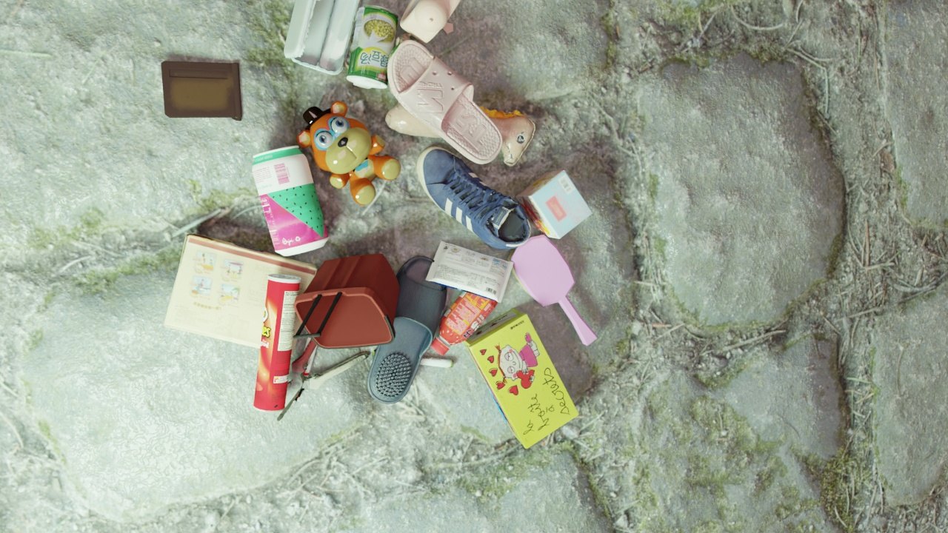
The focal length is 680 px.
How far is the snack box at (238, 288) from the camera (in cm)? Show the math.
Opposite edges: (184, 241), (314, 275)
True span across the line of sight: about 22.0 cm
Apparent span = sqrt((314 - 184)^2 + (275 - 241)^2) = 134 px
Distance = focal length * true span / apparent span = 680 * 22.0 / 134 = 111.6 cm
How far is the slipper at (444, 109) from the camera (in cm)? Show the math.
Opposite edges: (389, 57), (501, 147)
True span across the line of sight: about 23.0 cm
Apparent span = sqrt((501 - 389)^2 + (147 - 57)^2) = 144 px
Distance = focal length * true span / apparent span = 680 * 23.0 / 144 = 108.6 cm
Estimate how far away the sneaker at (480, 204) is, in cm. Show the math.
Opposite edges: (418, 157), (527, 240)
True span across the line of sight: about 23.1 cm
Apparent span = sqrt((527 - 418)^2 + (240 - 157)^2) = 137 px
Distance = focal length * true span / apparent span = 680 * 23.1 / 137 = 114.7 cm
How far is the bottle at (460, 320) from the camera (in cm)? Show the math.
Opposite edges: (481, 296), (437, 353)
True span across the line of sight: about 12.7 cm
Apparent span = sqrt((481 - 437)^2 + (353 - 296)^2) = 72 px
Distance = focal length * true span / apparent span = 680 * 12.7 / 72 = 119.9 cm
